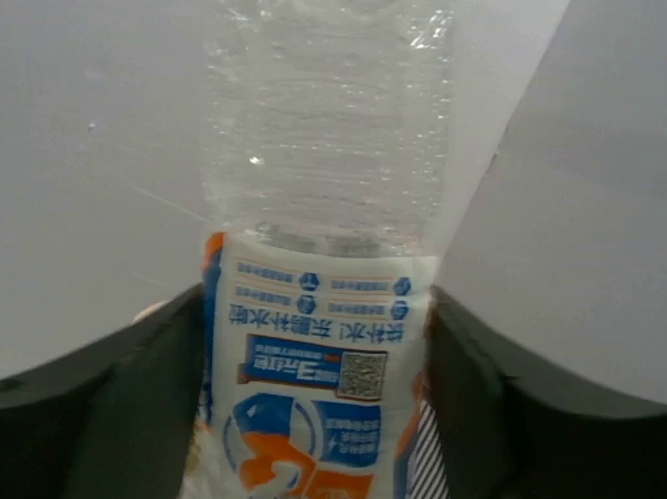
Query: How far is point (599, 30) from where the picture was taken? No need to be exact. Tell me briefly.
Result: From the lens, point (599, 30) is about 535 mm away.
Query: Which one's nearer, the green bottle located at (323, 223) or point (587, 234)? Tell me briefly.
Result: This image doesn't seem to have a green bottle in it.
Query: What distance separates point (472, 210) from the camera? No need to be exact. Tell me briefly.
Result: The camera is separated from point (472, 210) by 619 mm.
